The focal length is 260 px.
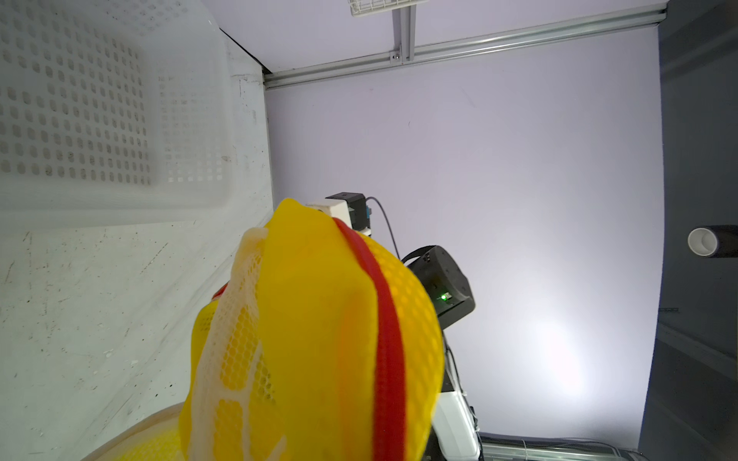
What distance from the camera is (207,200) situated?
372 millimetres

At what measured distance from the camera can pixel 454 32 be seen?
611 millimetres

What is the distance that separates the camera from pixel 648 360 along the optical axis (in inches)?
24.97

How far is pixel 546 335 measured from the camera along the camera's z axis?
0.678 meters

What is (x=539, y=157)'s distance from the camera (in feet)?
2.107

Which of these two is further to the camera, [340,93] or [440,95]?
[340,93]

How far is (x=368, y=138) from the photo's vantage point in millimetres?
722

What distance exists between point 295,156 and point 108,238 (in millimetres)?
506

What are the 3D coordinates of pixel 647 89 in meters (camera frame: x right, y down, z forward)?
(0.645, -0.292, 0.587)

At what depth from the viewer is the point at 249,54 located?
2.088ft

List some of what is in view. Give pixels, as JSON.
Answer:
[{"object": "bag", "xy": [319, 339]}]

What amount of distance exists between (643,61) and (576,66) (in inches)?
5.20

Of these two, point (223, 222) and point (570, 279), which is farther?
point (570, 279)

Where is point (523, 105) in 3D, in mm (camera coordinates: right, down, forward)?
(398, -282, 640)

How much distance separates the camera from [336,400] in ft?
0.209

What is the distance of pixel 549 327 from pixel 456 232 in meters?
0.327

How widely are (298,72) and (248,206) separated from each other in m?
0.392

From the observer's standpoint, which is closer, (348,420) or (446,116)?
(348,420)
